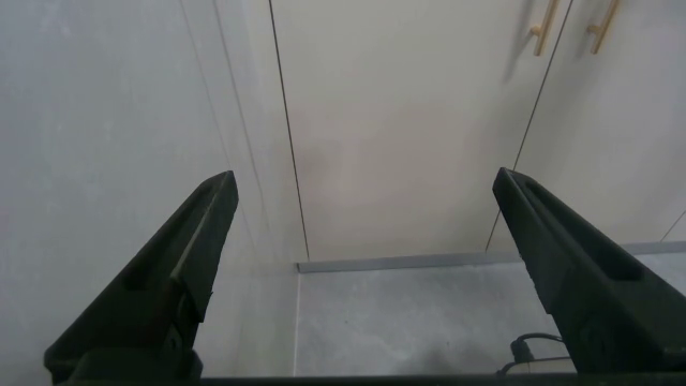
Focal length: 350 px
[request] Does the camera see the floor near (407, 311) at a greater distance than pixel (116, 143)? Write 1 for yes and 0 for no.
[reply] 1
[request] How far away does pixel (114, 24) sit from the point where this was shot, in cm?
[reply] 17.6 centimetres or so.
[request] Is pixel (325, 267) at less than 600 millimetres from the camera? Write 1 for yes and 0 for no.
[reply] 0
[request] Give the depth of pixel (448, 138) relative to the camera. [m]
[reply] Roughly 0.585 metres.
